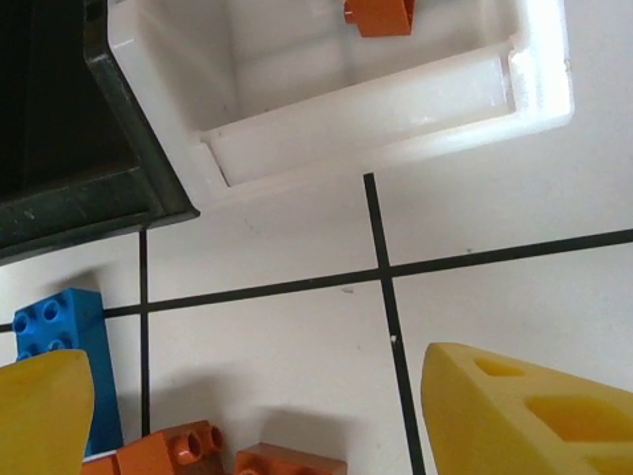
The estimated depth of the blue lego at pixel <67, 321> from the camera is 21 centimetres.
Relative to where the gripper currently aims, the orange brick at pixel <177, 461> lies 2 centimetres to the left and 8 centimetres down.
To center the orange-brown brick at pixel <267, 469> on the tool axis, the gripper moves 1 centimetre to the right and 8 centimetres down.
The lateral offset of the blue lego at pixel <67, 321> from the gripper fingertips is 7 centimetres to the left.
The estimated depth of the orange brick at pixel <177, 461> from the camera is 16 centimetres.
The gripper's remaining advance to be level with the orange-brown brick at pixel <267, 469> is 4 centimetres.
